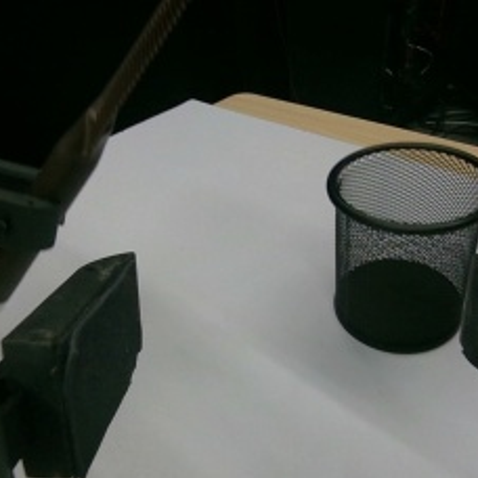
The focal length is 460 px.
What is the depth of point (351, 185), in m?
0.28
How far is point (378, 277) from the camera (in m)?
0.25
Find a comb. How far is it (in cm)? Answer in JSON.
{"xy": [78, 147], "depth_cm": 18.5}
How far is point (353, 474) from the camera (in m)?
0.22
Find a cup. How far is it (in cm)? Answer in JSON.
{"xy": [409, 246], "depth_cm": 22.4}
